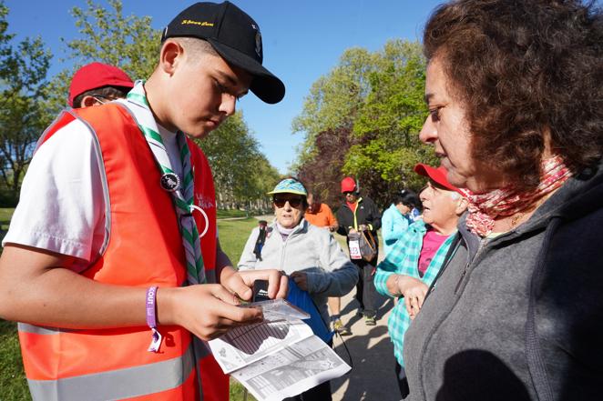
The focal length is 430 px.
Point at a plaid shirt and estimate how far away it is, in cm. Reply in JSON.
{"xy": [407, 267], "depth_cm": 161.8}
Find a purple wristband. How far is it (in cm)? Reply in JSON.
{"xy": [152, 318], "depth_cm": 81.2}
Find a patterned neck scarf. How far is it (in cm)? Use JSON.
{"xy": [167, 168], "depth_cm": 93.9}
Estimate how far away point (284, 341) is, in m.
0.942
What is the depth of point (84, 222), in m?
0.801
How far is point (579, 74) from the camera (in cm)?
77.4
